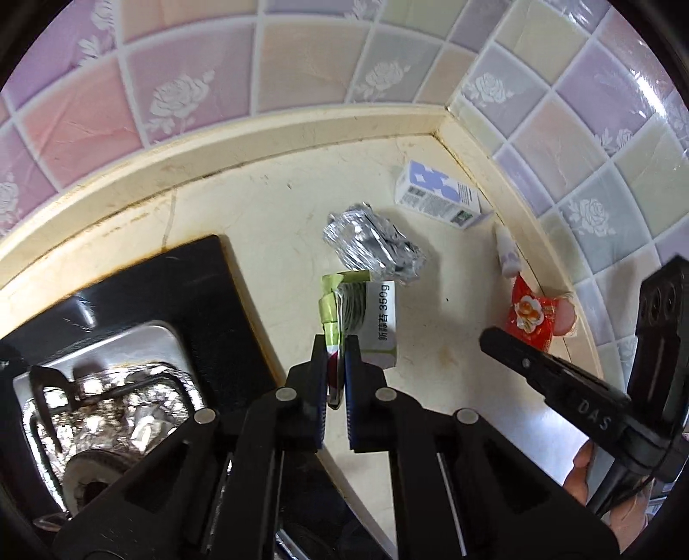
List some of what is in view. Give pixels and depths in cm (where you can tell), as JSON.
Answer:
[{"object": "packet", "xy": [373, 250], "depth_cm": 18.9}, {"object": "foil-lined burner", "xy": [108, 414]}]

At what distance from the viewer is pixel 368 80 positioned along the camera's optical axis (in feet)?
0.732

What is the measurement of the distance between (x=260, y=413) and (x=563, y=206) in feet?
1.159

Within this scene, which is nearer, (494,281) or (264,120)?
(264,120)

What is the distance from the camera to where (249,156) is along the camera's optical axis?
0.235 m

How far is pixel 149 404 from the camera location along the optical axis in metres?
0.132

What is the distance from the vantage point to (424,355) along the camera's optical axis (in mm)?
210

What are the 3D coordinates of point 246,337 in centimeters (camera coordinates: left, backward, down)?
(6.6, -17.8, 4.6)

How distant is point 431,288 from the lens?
0.236m

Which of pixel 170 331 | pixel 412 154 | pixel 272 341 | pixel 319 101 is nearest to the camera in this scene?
pixel 170 331

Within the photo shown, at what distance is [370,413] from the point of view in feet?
0.223

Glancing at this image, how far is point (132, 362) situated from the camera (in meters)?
0.138

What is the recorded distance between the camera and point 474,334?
0.229 meters

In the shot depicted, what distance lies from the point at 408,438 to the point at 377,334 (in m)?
0.070

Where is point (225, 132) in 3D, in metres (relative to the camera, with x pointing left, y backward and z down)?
(0.102, -0.200, -0.127)

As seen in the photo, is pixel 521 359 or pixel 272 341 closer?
pixel 521 359

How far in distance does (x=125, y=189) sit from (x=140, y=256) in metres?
0.068

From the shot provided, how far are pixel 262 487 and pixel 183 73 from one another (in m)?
0.237
